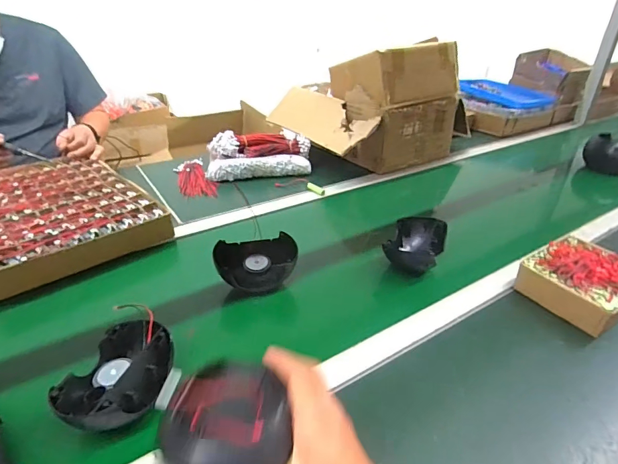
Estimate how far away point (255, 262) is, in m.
0.61
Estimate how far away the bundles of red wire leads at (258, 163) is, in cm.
104.2
